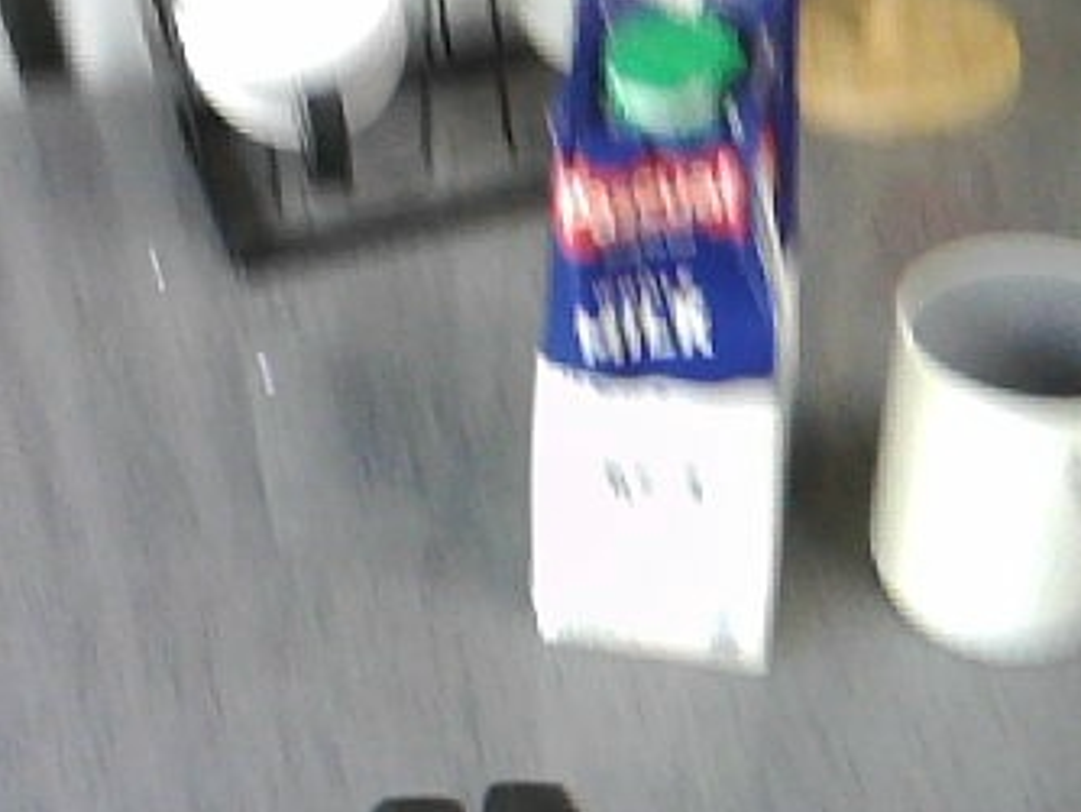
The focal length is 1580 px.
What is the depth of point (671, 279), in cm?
43.0
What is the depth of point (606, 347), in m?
0.45
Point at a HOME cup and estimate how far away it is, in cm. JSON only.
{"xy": [1040, 380], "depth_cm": 51.9}
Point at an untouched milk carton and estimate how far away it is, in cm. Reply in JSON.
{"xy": [665, 373], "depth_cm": 44.7}
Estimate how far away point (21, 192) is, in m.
0.74
